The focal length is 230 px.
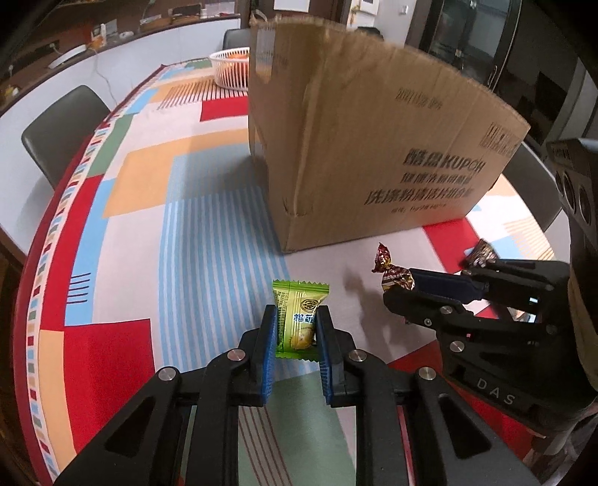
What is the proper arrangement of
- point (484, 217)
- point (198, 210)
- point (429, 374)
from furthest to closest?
1. point (484, 217)
2. point (198, 210)
3. point (429, 374)

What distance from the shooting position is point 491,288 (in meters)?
0.112

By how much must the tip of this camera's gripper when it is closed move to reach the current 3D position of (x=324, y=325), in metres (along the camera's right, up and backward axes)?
(0.013, 0.003, 0.031)

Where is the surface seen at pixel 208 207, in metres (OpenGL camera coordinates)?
(-0.078, 0.042, -0.191)

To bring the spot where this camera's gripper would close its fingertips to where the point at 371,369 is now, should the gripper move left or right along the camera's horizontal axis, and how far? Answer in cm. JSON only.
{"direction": "right", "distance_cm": 2.6}

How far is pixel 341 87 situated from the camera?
0.070 metres

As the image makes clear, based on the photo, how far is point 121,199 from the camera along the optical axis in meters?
0.187

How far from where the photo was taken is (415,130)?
9.5 cm

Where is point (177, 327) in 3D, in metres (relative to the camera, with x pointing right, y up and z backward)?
(-0.080, -0.049, -0.134)

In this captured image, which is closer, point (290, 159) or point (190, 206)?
point (290, 159)

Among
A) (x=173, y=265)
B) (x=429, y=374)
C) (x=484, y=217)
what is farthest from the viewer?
(x=484, y=217)

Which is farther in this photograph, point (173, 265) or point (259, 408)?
point (173, 265)

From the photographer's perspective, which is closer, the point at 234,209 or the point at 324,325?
the point at 324,325

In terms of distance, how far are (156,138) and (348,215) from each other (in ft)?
0.950

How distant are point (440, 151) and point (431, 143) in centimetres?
1.4

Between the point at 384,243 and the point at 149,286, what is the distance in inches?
7.65

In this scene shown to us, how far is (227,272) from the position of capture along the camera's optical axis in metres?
0.160

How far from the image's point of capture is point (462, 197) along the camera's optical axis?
0.570 ft

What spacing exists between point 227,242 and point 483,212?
338 millimetres

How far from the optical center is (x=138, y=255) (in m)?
0.157

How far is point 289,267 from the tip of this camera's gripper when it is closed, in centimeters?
4.6

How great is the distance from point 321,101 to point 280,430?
16.9cm

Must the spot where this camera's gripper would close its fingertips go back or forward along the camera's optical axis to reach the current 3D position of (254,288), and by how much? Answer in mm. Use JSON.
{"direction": "forward", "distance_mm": 26}

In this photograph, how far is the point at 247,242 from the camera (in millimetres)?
176

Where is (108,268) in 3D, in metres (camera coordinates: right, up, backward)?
(-0.158, -0.012, -0.146)

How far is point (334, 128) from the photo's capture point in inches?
3.43

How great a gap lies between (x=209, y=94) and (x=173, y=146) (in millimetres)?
211
